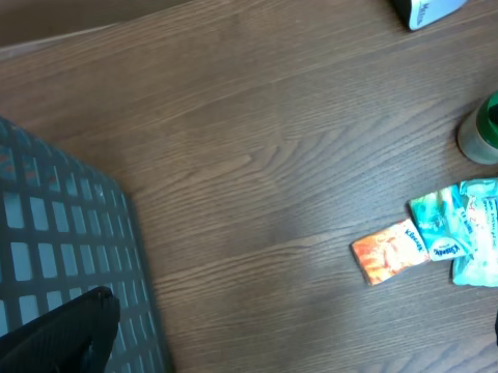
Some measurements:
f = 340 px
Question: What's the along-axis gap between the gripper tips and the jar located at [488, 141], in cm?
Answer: 27 cm

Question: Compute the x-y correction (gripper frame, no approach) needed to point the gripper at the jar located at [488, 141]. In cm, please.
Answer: 20 cm to the right; 4 cm down

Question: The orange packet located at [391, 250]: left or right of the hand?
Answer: right

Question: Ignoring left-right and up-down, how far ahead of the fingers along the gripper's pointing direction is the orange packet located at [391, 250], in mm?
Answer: 235 mm

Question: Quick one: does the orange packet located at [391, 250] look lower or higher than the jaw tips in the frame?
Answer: higher

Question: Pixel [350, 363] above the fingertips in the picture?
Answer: no

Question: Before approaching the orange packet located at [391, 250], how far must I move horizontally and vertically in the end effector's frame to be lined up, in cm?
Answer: 11 cm to the right; 16 cm down

